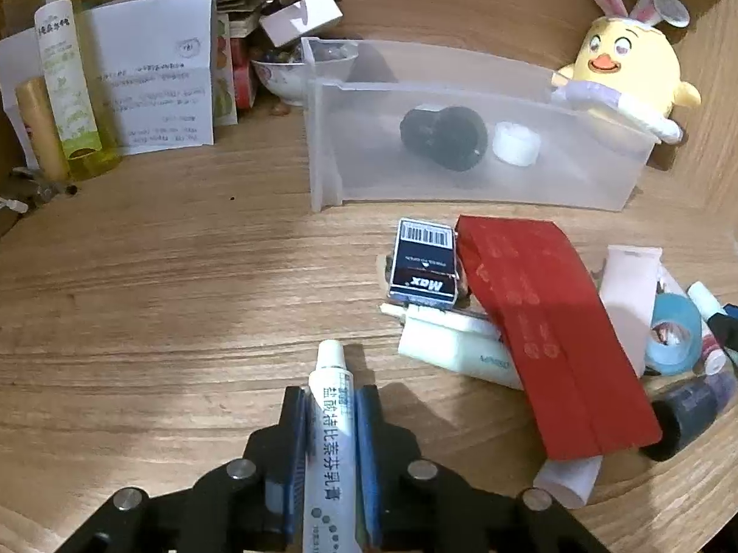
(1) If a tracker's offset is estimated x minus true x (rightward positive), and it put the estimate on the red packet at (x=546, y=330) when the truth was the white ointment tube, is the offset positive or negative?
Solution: positive
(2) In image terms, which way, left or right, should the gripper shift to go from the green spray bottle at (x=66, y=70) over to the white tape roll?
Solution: right
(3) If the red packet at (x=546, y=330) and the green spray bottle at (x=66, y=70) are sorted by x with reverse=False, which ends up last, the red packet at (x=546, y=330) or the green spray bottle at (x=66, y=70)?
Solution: the red packet
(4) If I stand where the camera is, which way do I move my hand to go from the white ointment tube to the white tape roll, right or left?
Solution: right
